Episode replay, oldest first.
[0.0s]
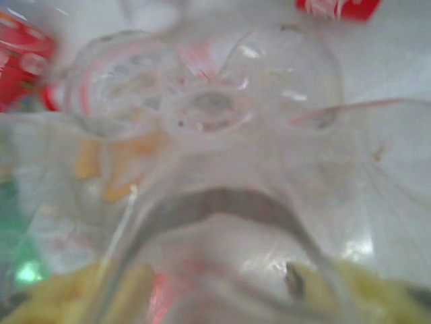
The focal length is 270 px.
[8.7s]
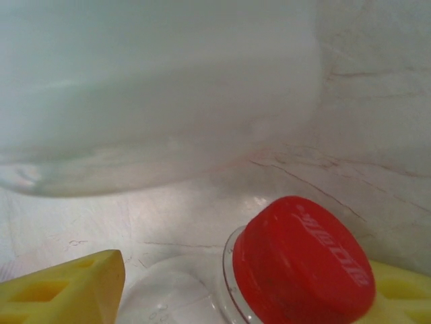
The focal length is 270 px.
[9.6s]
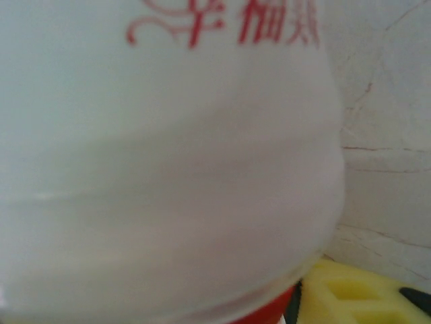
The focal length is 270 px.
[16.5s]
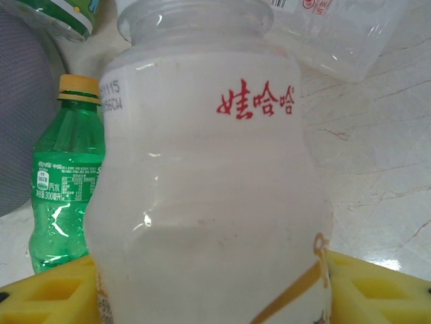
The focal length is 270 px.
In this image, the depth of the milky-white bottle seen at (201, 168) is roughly 6.1 centimetres.
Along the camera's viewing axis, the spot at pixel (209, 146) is 6.2 centimetres out.
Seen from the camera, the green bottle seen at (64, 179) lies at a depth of 18.8 centimetres.
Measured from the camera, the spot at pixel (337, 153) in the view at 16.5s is 18.3 centimetres away.
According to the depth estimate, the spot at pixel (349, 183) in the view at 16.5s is 18.2 centimetres from the camera.
